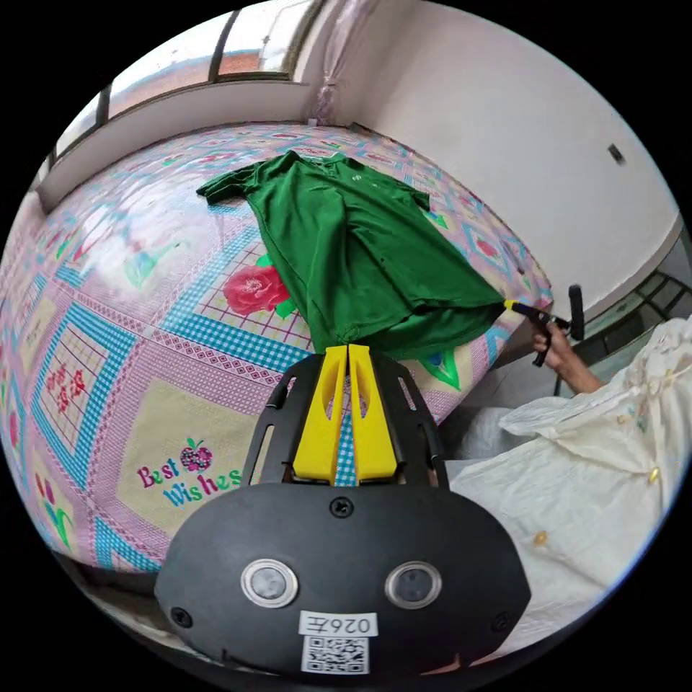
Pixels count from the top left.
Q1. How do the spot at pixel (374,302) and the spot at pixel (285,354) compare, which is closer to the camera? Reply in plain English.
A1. The spot at pixel (285,354) is closest.

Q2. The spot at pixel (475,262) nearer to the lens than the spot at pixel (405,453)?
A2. No

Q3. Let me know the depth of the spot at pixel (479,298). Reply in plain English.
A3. Roughly 40 centimeters from the viewpoint.

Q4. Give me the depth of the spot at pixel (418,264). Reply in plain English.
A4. About 39 centimeters from the camera.

